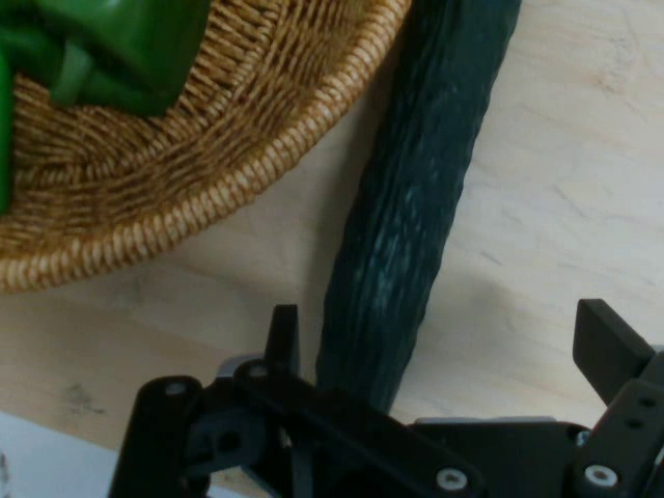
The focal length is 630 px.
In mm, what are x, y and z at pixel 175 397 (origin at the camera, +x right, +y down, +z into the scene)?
(-31, 29, 124)

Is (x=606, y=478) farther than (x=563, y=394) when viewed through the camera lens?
No

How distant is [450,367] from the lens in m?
0.226

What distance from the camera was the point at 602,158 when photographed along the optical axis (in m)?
0.243

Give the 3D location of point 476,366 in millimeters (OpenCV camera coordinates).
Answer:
(52, 43, 227)

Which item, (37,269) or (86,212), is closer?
(37,269)

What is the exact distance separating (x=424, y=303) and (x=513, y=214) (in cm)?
5.8

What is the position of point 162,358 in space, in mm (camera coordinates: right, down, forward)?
(-60, 39, 221)

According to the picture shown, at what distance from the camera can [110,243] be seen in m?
0.158

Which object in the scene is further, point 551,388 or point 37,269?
point 551,388

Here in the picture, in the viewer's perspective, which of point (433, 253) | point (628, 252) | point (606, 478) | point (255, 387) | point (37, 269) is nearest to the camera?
point (606, 478)

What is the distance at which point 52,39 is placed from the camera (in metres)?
0.202

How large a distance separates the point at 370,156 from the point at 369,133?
0.027 m

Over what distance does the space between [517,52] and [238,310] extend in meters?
0.148

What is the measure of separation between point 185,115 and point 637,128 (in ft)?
0.567

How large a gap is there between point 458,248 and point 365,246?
1.97 inches

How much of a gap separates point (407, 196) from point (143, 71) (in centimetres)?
9.0

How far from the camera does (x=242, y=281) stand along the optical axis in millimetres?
227

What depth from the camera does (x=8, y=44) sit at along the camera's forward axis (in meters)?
0.206

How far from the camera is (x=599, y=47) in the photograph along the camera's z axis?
251 mm

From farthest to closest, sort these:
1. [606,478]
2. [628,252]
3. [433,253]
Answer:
[628,252] → [433,253] → [606,478]

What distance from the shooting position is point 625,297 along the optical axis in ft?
0.767

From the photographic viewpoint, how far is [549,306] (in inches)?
9.12
